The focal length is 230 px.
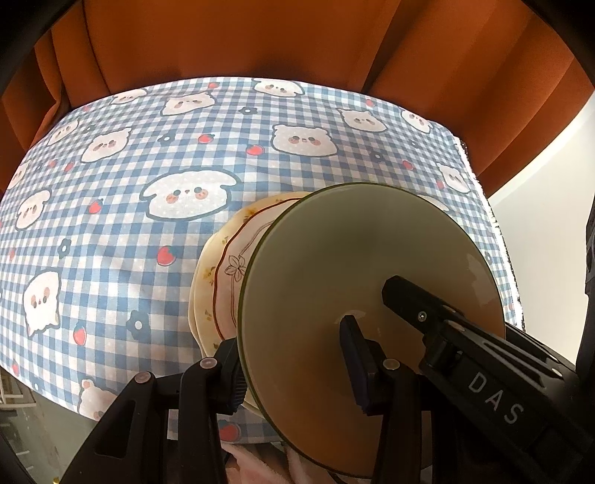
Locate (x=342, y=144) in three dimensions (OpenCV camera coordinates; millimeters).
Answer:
(69, -185, 331)

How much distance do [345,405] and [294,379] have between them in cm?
3.6

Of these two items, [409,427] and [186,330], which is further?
[186,330]

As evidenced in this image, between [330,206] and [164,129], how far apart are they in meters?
0.34

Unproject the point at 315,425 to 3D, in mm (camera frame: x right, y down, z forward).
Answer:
(7, 75, 84)

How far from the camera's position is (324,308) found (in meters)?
0.12

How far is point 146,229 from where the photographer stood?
0.21m

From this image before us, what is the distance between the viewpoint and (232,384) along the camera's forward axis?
71 mm

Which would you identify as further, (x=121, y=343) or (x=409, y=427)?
(x=121, y=343)

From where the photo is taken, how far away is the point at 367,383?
0.233 ft

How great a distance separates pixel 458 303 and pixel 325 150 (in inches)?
11.24

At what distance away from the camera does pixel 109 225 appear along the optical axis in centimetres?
19.9

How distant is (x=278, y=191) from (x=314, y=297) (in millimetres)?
176

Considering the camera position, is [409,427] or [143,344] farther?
[143,344]

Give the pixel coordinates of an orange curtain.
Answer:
(260, 41)

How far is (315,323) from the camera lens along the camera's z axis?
0.387 feet

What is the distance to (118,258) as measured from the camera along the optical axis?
19.0cm

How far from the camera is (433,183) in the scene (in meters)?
0.35
